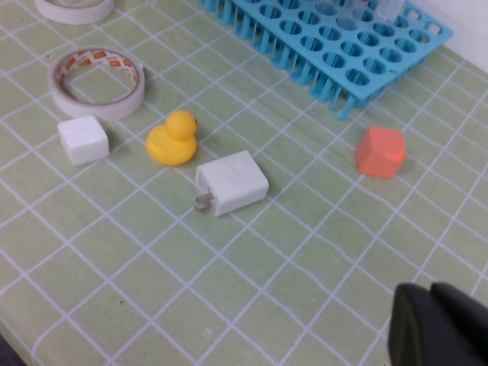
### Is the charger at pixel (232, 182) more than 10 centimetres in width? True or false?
false

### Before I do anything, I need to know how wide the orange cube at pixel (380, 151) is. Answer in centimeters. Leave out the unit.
5

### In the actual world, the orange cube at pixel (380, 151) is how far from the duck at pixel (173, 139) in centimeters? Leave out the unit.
21

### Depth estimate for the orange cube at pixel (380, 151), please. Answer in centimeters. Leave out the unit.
46

